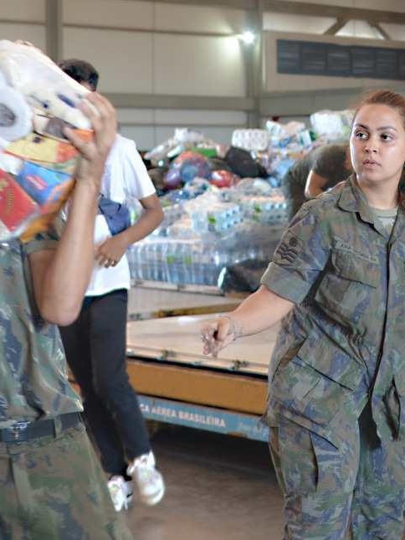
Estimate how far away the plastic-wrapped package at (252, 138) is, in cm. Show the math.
Opposite edges: (230, 139), (269, 139)
Real span ≈ 39.4 cm
Apparent span = 269 - 230 = 39 px
Focal length ≈ 1200 px
Distance from the camera = focal length * real span / apparent span = 1200 * 39.4 / 39 = 1212.3 cm
